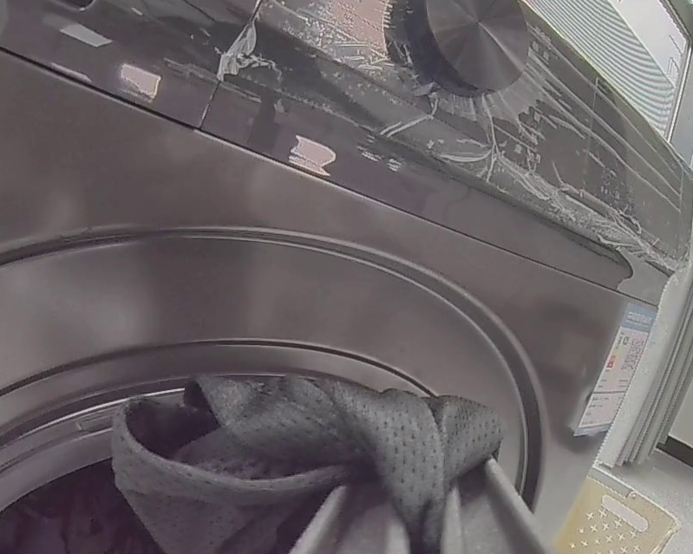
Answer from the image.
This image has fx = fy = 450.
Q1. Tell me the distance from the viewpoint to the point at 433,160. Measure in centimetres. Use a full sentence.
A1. Along the camera's viewing axis, the point at 433,160 is 17.8 cm out.

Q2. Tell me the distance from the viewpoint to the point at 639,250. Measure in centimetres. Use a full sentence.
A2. Along the camera's viewing axis, the point at 639,250 is 26.8 cm out.

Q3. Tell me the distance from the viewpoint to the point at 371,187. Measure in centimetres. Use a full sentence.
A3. Along the camera's viewing axis, the point at 371,187 is 17.3 cm out.

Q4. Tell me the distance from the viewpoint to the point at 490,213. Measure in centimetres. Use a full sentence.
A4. Along the camera's viewing axis, the point at 490,213 is 20.2 cm out.

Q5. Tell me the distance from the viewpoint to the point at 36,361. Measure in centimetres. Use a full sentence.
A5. Along the camera's viewing axis, the point at 36,361 is 15.2 cm out.

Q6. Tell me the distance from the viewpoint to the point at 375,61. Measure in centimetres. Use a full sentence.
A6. Along the camera's viewing axis, the point at 375,61 is 14.9 cm out.

